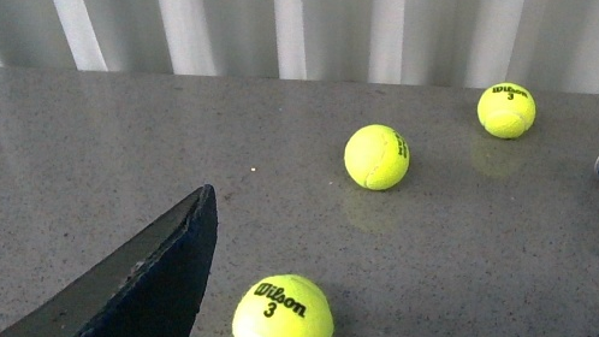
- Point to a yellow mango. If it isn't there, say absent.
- absent
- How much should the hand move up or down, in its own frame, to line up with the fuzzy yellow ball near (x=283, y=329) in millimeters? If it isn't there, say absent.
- In end-effector coordinates, the vertical delta from the gripper's pointing axis to the fuzzy yellow ball near (x=283, y=329) is 203 mm down.
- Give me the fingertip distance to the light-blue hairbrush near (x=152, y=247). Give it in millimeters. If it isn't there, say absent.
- absent
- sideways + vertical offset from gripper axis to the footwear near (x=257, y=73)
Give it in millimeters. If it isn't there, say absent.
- absent
